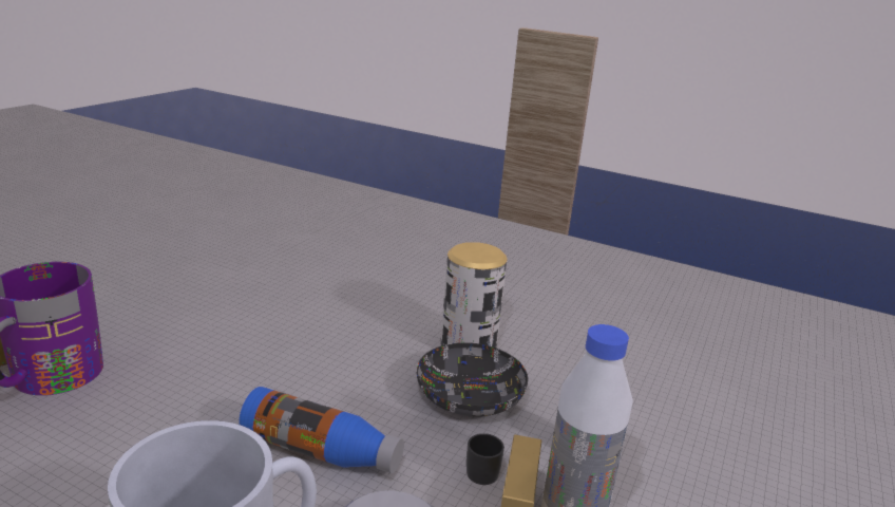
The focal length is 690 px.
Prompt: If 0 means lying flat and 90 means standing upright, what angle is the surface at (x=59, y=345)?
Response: 89 degrees

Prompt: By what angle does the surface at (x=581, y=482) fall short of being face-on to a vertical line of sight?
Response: 90 degrees

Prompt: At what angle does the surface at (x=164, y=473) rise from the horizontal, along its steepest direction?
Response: 89 degrees

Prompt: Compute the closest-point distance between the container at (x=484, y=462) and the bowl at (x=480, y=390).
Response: 42 mm

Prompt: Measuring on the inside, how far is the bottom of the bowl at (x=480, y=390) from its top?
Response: 26 mm

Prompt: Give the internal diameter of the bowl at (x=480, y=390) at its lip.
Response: 113 mm

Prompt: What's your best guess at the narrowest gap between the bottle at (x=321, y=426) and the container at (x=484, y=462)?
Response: 55 mm

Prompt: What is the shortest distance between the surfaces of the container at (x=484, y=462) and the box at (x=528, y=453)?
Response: 8 mm

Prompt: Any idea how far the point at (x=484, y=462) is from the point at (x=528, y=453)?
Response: 47 mm

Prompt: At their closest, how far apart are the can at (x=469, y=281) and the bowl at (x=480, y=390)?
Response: 7 mm

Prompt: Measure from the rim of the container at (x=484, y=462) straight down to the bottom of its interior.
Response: 25 mm

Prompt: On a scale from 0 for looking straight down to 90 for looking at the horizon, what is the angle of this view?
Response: 66 degrees

